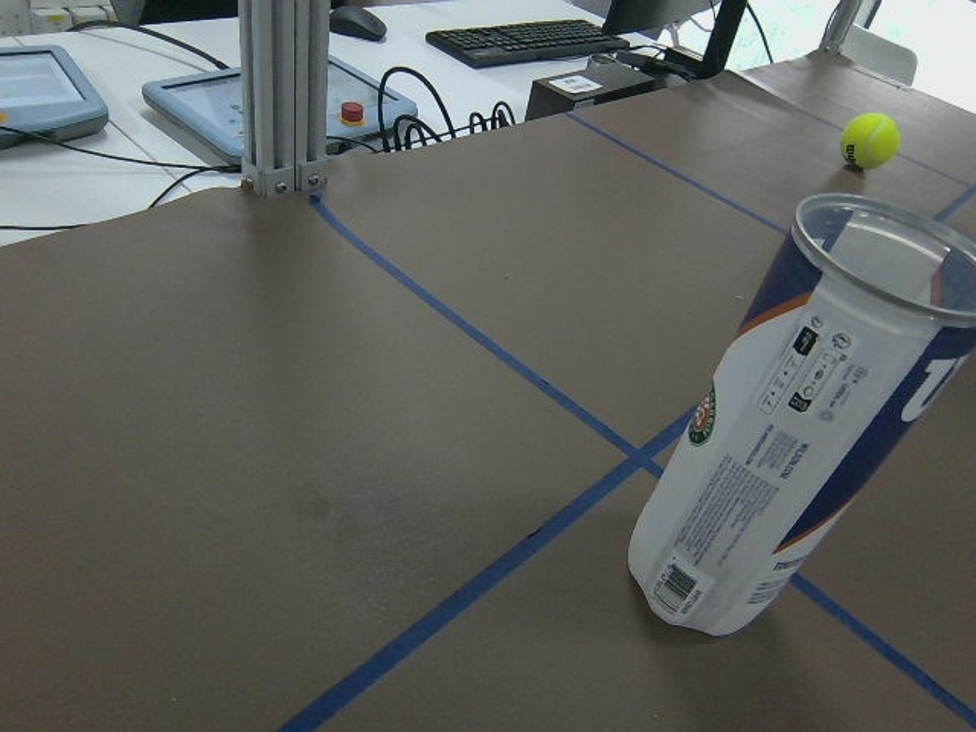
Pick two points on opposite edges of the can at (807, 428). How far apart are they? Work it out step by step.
Physical size: about 20.8 cm
Edge pixels: (705, 630), (916, 216)
Size in the image = sqrt((916 - 705)^2 + (630 - 216)^2) = 465 px
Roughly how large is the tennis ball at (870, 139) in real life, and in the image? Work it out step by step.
Physical size: about 6.5 cm
Edge pixels: (870, 113), (870, 166)
Size in the image = 166 - 113 = 53 px
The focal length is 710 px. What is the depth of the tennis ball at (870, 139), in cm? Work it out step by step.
Depth = focal length * physical size / size in the image = 710 * 6.5 / 53 = 87.1 cm
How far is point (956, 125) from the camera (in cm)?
114.2
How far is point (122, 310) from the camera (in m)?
0.464
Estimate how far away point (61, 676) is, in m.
0.293
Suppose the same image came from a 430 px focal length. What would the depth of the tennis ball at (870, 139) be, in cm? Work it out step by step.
Depth = focal length * physical size / size in the image = 430 * 6.5 / 53 = 52.7 cm
